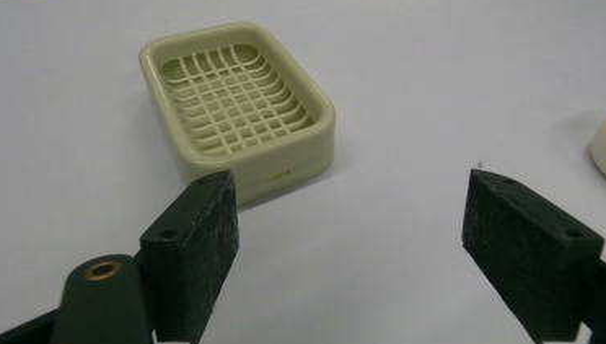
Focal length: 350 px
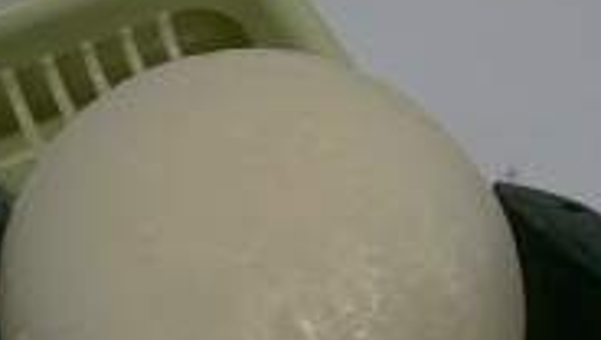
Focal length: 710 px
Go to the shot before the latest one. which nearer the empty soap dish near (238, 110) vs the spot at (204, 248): the spot at (204, 248)
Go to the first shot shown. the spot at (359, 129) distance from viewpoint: 228 mm
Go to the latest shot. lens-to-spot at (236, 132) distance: 84 mm
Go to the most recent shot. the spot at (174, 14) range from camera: 152 mm
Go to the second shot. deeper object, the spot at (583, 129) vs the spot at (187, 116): the spot at (583, 129)
